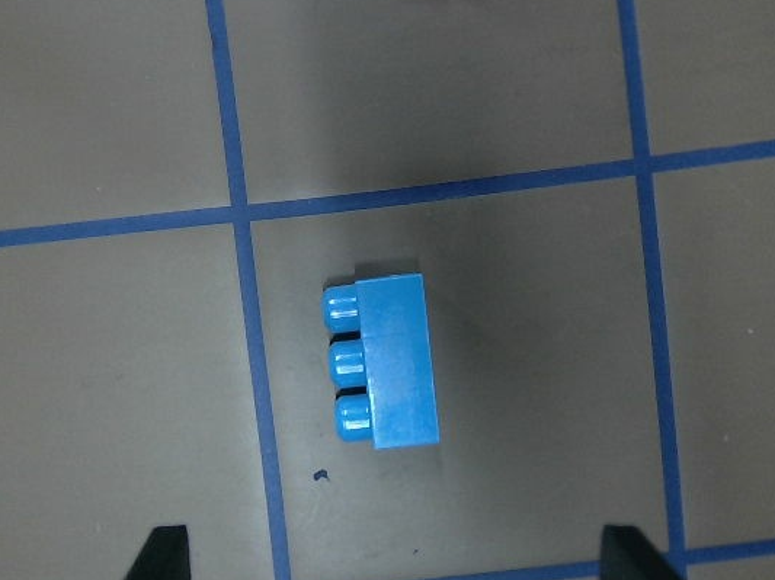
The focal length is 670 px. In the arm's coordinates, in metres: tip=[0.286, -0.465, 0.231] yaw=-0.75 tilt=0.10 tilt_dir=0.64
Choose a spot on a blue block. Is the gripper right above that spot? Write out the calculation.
Blue block: pixel (383, 365)
Spot straight below the gripper: (365, 394)
Gap right in the picture ≈ 0.009 m
Gap up in the picture ≈ 0.017 m
Picture right, in the arm's axes = (cos(yaw), sin(yaw)) = (cos(-0.75), sin(-0.75)) = (0.732, -0.682)
Picture up, in the arm's axes = (-sin(yaw), cos(yaw)) = (0.682, 0.732)
Move = gap right × picture right + gap up × picture up = 0.009 × (0.732, -0.682) + 0.017 × (0.682, 0.732) = (0.018, 0.006) m
Target = tip + move = (0.286, -0.465) + (0.018, 0.006) = (0.304, -0.459) m
Distance to move = √(0.018² + 0.006²) = 0.019 m
Lined up (within 0.02 m)? 0.019 < 0.02, so yes
